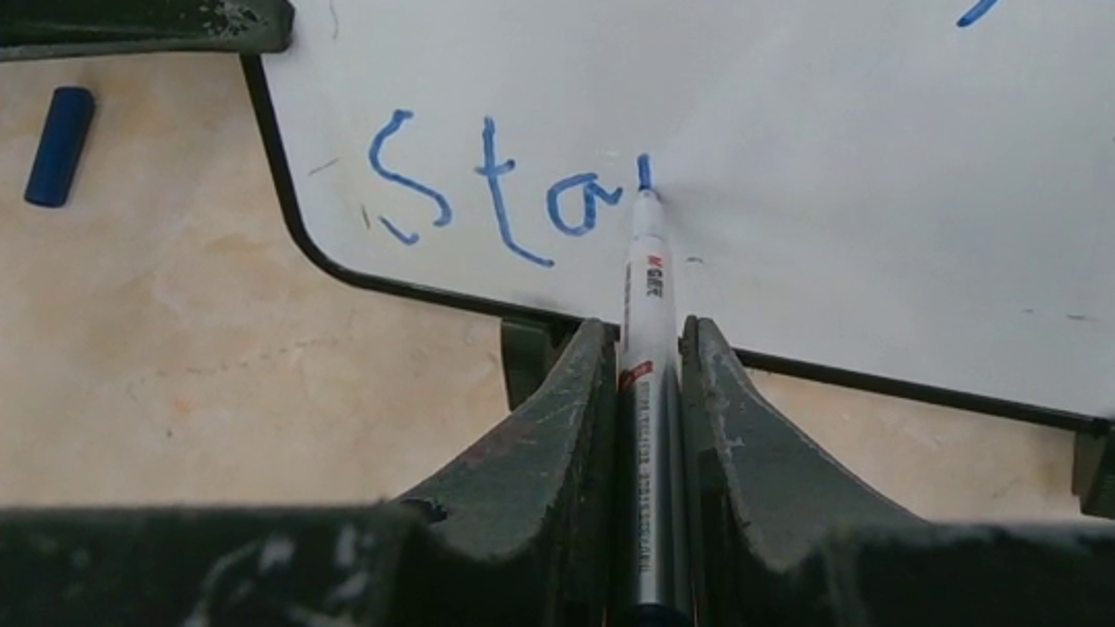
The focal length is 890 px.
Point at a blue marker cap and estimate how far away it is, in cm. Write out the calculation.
Position in the image: (71, 104)
Opposite edges: (42, 205), (77, 88)
Size in pixels = sqrt((77 - 42)^2 + (205 - 88)^2) = 122 px
Actual size: about 4.2 cm
Depth = focal length * actual size / size in pixels = 890 * 4.2 / 122 = 30.6 cm
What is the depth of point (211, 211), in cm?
29.8
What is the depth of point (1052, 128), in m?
0.193
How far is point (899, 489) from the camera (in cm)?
25.4
